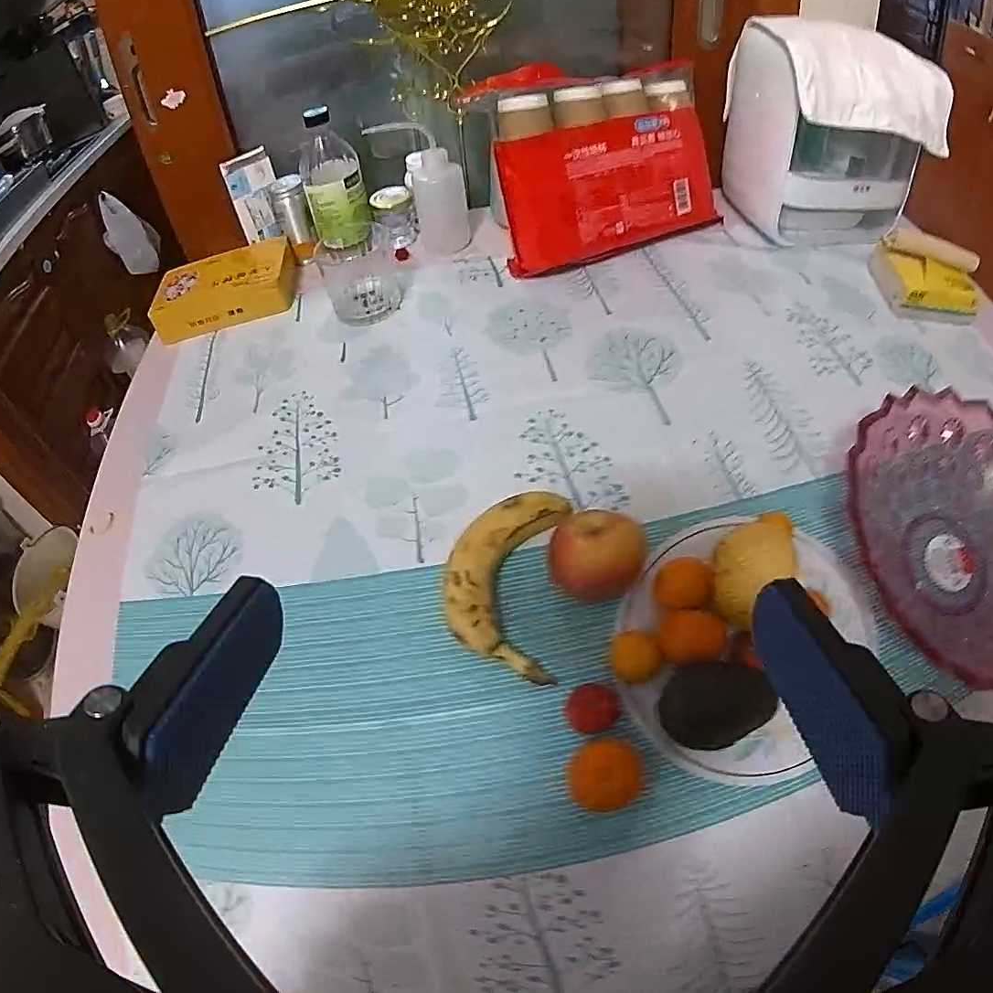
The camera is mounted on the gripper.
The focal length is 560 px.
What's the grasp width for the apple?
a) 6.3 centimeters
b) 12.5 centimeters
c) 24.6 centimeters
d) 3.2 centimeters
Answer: a
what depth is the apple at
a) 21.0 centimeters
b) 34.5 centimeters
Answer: b
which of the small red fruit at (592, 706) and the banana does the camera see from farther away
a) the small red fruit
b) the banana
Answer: b
